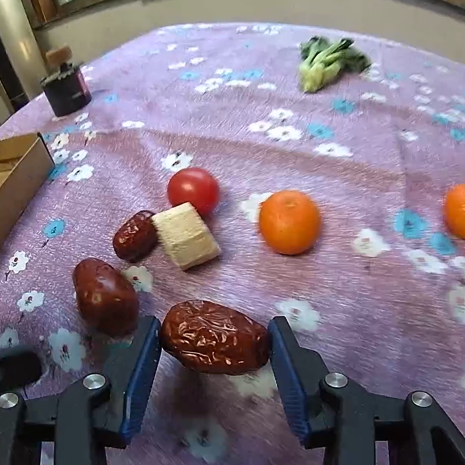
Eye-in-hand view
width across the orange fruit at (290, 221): 3.0 centimeters
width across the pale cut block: 2.2 centimeters
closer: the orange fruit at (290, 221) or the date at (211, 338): the date
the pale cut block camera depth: 13.6 centimeters
